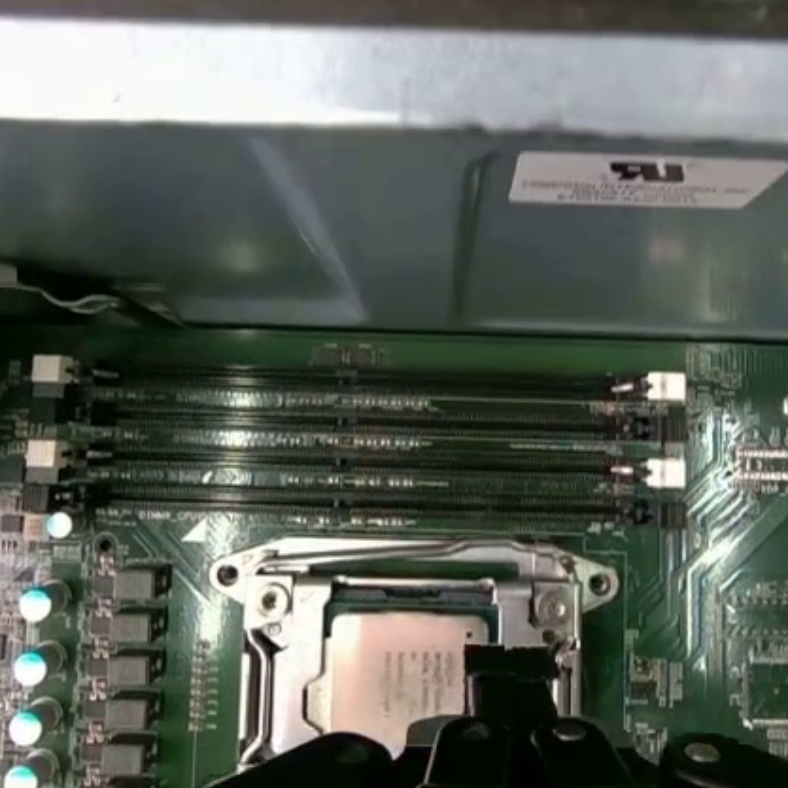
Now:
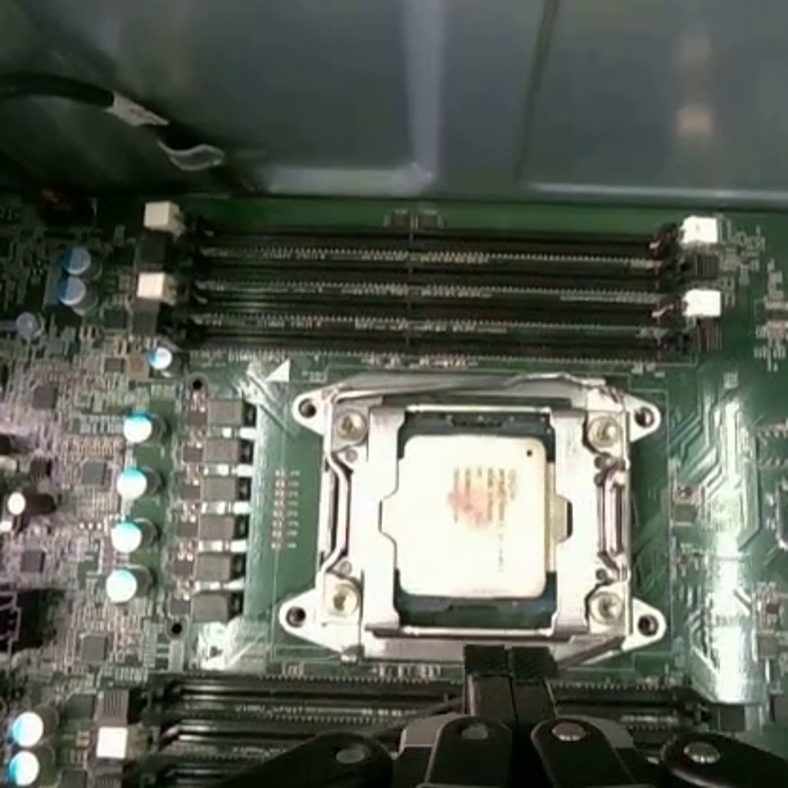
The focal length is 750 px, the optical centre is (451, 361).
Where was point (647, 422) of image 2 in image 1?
[602, 589]
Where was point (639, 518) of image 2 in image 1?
[591, 697]
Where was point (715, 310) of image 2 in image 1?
[678, 481]
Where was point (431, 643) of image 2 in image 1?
out of view
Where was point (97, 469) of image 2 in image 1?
out of view
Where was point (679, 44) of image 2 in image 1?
[630, 255]
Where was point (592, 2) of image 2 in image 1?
[517, 231]
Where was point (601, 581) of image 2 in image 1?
hidden
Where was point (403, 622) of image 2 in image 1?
out of view
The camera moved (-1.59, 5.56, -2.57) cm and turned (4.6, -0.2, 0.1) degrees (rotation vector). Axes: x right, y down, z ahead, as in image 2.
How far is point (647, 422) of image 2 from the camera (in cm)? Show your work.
In image 1: (602, 589)
Lens distortion: small
Without the rotation = (602, 589) rotated by (-4.6, 0.2, -0.1) degrees = (610, 656)
Disparity in y = 656 - 422 = 234 px
Pixels from centre = 656 - 361 = 295 px
Depth = (focal length * move down - pixels from centre * move ahead) / disparity = (750 * 5.56 - 295 * (-2.57)) / 234 = (4170 - (-758.15)) / 234 = 4928.15 / 234 = 21.1 cm
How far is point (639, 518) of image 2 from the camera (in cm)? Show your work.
In image 1: (591, 697)
Lens distortion: small
Without the rotation = (591, 697) rotated by (-4.6, 0.2, -0.1) degrees = (600, 772)
Disparity in y = 772 - 518 = 254 px
Pixels from centre = 772 - 361 = 411 px
Depth = (focal length * move down - pixels from centre * move ahead) / disparity = (750 * 5.56 - 411 * (-2.57)) / 254 = (4170 - (-1056.27)) / 254 = 5226.27 / 254 = 20.6 cm
